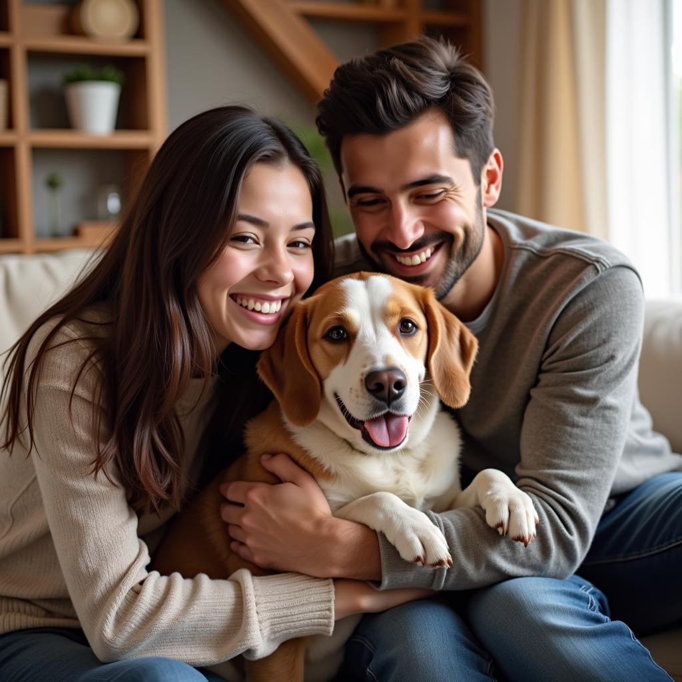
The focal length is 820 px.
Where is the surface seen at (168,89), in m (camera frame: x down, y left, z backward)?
(-1.44, 0.99, -4.69)

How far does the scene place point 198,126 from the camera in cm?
175

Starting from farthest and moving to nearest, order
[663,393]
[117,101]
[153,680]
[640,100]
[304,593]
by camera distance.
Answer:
[117,101] > [640,100] > [663,393] > [304,593] > [153,680]

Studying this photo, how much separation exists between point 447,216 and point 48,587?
1214 millimetres

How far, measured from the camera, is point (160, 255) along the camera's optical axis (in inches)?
66.7

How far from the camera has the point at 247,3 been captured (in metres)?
4.42

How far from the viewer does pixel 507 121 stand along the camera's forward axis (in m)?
4.61

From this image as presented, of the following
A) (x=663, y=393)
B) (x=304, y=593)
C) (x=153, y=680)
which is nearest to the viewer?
(x=153, y=680)

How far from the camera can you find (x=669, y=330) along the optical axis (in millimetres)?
2373

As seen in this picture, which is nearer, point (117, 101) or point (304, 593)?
point (304, 593)

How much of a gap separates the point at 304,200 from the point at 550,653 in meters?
1.05

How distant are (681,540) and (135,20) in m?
3.73

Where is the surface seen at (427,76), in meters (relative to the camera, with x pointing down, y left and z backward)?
(-0.64, -0.21, -1.99)

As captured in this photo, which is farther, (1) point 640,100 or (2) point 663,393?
(1) point 640,100

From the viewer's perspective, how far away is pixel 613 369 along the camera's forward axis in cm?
182

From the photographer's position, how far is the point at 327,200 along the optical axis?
2012 mm

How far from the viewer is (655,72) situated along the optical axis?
3.65 m

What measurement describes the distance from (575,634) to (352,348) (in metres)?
0.70

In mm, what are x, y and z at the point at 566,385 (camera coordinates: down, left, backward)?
(98, -497, -1812)

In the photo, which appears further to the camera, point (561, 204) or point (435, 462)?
point (561, 204)

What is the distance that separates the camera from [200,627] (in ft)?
5.07

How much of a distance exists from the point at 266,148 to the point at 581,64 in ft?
8.22

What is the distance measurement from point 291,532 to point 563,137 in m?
2.88
